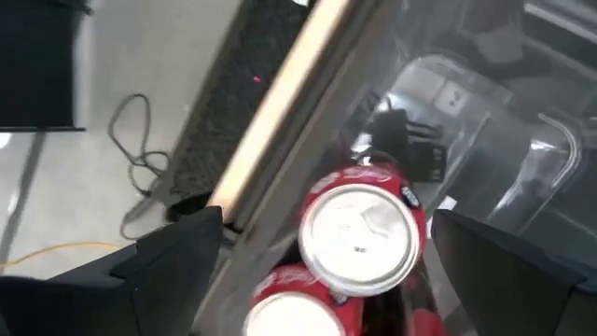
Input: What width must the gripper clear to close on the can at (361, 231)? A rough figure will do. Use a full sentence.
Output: For the can at (361, 231), the width is 58 mm.
